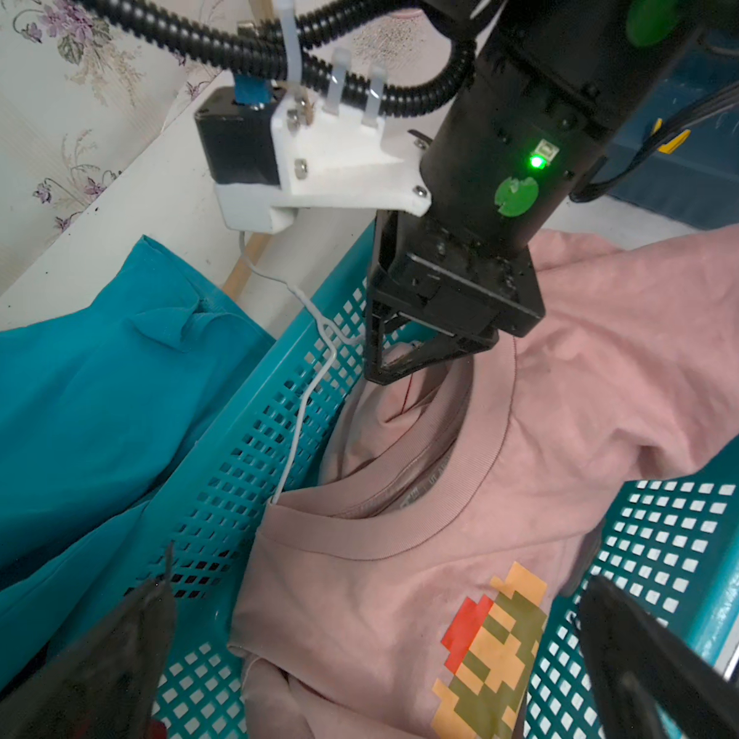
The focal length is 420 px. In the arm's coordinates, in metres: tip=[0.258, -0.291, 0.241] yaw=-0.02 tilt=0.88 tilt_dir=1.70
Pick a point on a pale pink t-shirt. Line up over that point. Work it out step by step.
Pale pink t-shirt: at (400, 589)
Where the gripper would land: (424, 568)
Error right in the picture ≈ -0.016 m
Error up in the picture ≈ -0.011 m
Picture right, in the arm's axes = (cos(yaw), sin(yaw)) = (cos(-0.02), sin(-0.02)) = (1.000, -0.020)
Picture up, in the arm's axes = (-sin(yaw), cos(yaw)) = (0.020, 1.000)
Move = error right * picture right + error up * picture up = -0.016 * (1.000, -0.020) + (-0.011) * (0.020, 1.000) = (-0.016, -0.011) m
New position = tip + move = (0.258, -0.291) + (-0.016, -0.011) = (0.242, -0.302) m
Length of the move = sqrt((-0.016)^2 + (-0.011)^2) = 0.019 m
Lined up to begin with (within 0.02 m)? 0.019 < 0.02, so yes
